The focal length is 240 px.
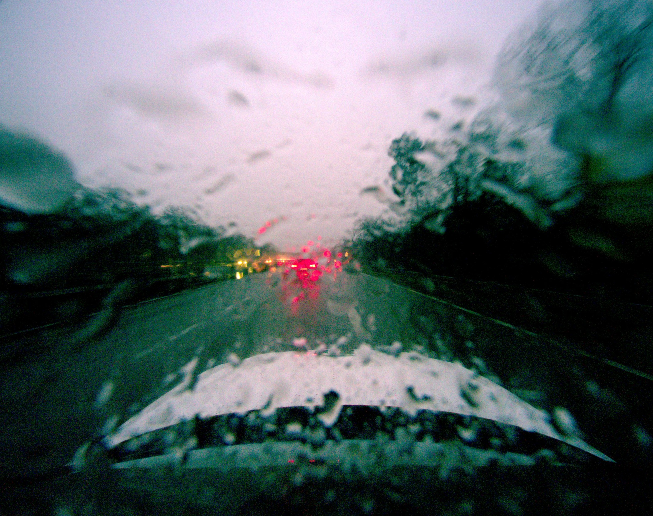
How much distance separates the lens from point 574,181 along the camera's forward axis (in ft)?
17.9

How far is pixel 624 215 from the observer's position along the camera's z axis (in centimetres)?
511

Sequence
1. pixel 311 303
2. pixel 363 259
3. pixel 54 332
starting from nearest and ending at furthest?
1. pixel 54 332
2. pixel 311 303
3. pixel 363 259

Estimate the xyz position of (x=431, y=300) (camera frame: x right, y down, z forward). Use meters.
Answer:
(3.76, 1.63, 9.13)

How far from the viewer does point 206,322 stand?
6.06 metres

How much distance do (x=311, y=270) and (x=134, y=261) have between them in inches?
359

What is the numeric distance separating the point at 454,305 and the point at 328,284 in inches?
367

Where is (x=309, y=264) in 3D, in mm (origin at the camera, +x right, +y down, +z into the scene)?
(-1388, 525, 16015)

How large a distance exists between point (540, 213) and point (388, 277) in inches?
509

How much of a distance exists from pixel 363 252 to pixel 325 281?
3469 centimetres

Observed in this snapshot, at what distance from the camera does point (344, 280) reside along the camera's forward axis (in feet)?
166

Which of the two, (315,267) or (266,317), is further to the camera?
(315,267)

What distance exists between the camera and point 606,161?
16.9 feet

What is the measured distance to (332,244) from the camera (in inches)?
1996

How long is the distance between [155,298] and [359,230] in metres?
43.1

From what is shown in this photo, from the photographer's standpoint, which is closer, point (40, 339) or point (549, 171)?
point (40, 339)

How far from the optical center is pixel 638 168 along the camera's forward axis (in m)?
5.05

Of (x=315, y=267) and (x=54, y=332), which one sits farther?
(x=315, y=267)

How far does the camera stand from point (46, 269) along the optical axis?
7660mm

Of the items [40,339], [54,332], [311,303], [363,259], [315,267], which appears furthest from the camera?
[363,259]

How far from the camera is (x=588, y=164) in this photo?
5302 mm

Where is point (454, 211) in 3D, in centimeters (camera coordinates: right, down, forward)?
(1227, -446, 2440)

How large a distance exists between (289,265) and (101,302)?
9.23 metres
